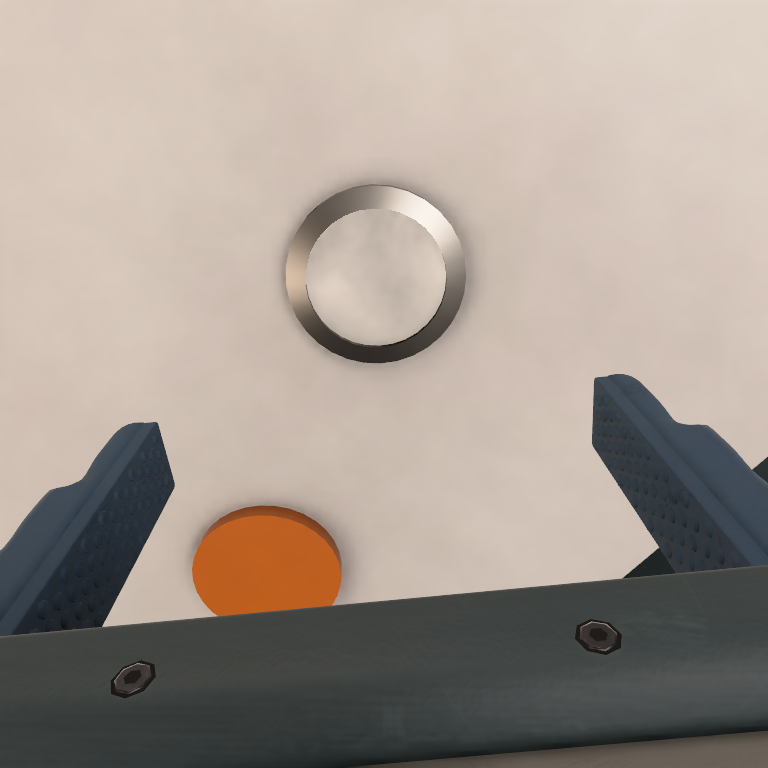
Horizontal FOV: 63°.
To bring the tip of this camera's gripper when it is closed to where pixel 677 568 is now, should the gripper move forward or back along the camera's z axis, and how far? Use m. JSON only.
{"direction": "back", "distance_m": 0.045}

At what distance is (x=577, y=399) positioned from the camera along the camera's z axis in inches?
13.71

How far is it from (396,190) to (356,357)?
8.6cm

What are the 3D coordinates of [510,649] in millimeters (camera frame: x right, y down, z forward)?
(13, 28, 67)

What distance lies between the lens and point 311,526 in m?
0.370

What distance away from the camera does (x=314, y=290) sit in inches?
12.37

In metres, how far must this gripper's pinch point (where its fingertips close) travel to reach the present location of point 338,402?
0.184

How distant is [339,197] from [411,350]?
0.085 metres

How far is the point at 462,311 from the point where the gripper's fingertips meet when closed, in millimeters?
176

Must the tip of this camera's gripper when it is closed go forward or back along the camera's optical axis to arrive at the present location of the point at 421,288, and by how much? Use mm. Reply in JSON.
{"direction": "forward", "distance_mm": 151}

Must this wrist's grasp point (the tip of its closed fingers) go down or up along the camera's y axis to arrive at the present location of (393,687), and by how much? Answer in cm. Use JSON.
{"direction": "down", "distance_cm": 1.8}

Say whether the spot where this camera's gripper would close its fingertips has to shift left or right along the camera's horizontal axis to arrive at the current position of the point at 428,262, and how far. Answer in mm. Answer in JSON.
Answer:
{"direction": "right", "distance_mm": 24}

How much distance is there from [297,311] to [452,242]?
85 millimetres

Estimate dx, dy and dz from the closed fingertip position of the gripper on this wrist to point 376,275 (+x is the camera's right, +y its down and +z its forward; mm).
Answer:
(-2, -67, 148)

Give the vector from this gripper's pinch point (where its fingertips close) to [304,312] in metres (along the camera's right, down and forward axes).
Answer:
(-0.039, -0.049, 0.154)

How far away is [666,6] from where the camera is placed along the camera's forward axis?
27.3 centimetres

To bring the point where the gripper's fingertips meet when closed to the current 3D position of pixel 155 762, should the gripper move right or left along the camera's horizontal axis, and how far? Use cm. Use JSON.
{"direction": "left", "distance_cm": 2.0}

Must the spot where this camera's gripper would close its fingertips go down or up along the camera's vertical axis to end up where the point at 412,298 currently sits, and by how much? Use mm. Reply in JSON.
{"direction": "up", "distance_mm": 56}

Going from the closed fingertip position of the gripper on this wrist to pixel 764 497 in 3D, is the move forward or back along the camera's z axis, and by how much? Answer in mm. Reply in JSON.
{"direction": "back", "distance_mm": 58}

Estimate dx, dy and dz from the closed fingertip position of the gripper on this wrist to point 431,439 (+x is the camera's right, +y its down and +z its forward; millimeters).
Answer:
(29, 19, 193)
